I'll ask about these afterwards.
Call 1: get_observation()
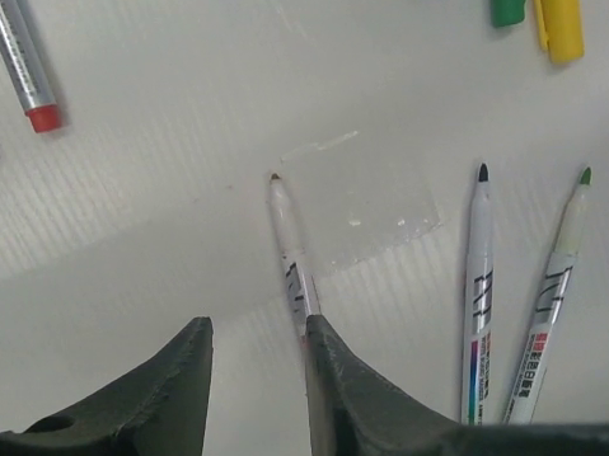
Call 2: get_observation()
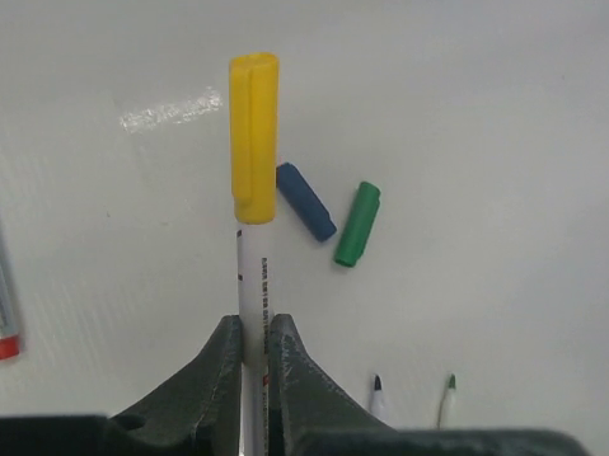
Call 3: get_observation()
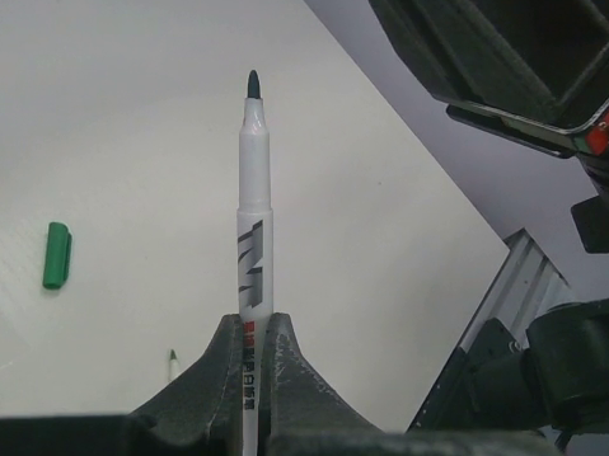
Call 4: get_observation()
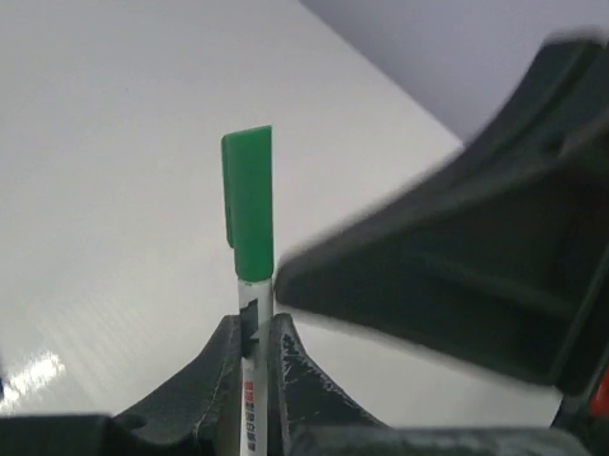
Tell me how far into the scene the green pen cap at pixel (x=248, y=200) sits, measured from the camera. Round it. Approx. 0.13 metres.
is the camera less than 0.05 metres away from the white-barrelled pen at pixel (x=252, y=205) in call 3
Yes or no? No.
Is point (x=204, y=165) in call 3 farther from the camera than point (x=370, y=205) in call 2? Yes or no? Yes.
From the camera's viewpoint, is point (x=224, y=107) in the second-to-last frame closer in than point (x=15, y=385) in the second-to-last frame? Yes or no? No.
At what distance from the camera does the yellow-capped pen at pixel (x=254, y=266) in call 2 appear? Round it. Approx. 0.13 metres.
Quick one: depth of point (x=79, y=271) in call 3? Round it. Approx. 0.30 metres.
